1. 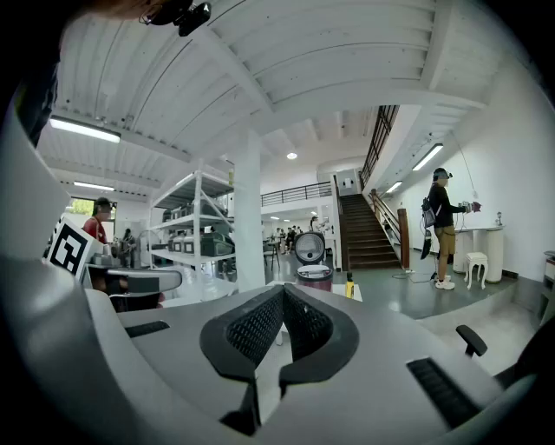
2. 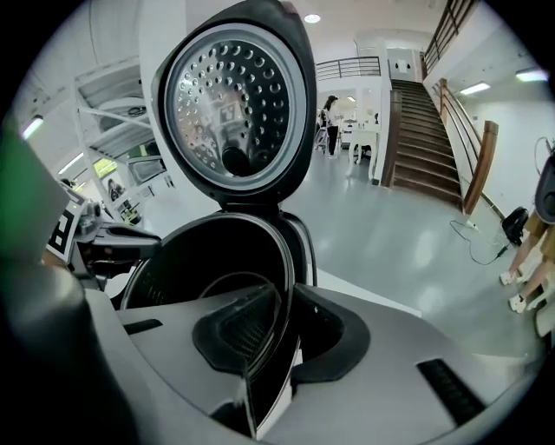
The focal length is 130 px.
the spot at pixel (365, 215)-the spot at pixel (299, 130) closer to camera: spot at pixel (299, 130)
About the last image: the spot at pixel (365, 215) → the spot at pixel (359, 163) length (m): 1.9
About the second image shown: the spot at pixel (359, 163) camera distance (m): 2.5
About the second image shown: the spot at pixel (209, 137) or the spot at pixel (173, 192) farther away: spot at pixel (173, 192)
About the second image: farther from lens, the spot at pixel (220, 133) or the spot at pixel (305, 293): spot at pixel (220, 133)
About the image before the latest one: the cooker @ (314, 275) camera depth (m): 0.7
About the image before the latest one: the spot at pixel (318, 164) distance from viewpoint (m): 6.3
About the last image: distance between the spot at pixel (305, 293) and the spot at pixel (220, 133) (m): 0.2
